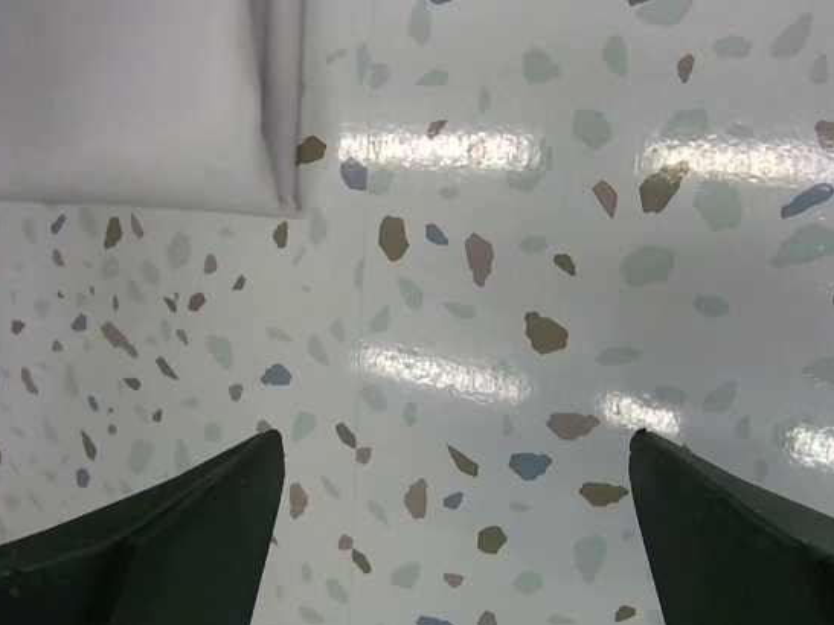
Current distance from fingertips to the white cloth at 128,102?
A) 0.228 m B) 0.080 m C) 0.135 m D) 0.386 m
A) 0.228 m
